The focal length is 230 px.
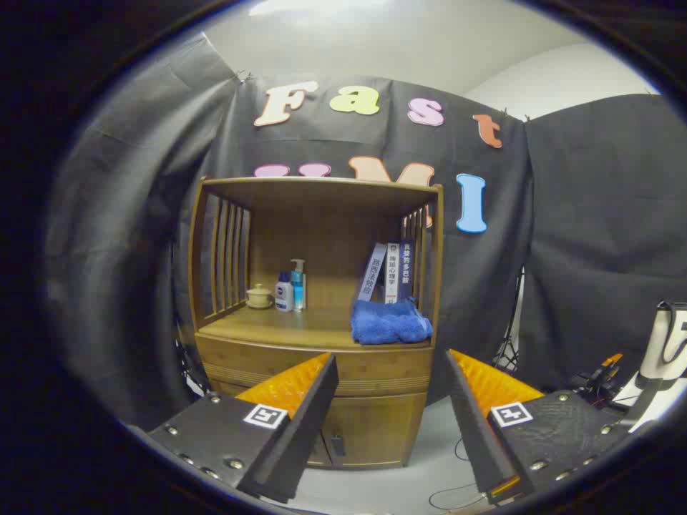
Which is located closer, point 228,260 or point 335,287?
point 228,260

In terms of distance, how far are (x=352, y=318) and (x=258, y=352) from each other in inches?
9.34

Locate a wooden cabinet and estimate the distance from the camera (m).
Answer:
(317, 286), 0.818 m

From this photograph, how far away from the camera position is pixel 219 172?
0.836m

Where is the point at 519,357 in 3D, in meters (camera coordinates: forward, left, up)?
(0.915, -0.944, -0.647)

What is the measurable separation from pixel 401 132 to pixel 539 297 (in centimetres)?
112.2

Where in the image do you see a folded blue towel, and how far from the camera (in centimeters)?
[390, 322], 46.0 centimeters

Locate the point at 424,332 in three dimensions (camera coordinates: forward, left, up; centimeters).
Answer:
(43.6, -16.1, -17.9)

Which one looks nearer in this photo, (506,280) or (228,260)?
(228,260)

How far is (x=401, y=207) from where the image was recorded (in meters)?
0.669

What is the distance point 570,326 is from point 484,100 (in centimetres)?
156.1

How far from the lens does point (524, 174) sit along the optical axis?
86.6 cm

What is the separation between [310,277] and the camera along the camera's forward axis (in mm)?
818

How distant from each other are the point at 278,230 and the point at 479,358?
120.4 centimetres

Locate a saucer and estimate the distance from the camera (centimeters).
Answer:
(259, 307), 71.6 centimeters

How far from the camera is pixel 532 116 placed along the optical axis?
32.63 inches

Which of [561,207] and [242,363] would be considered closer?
[242,363]

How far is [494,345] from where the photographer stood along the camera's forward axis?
97.7 cm

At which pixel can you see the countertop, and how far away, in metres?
(274,330), 0.534 metres

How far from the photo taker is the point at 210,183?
469mm

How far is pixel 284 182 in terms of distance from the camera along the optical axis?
18.92 inches
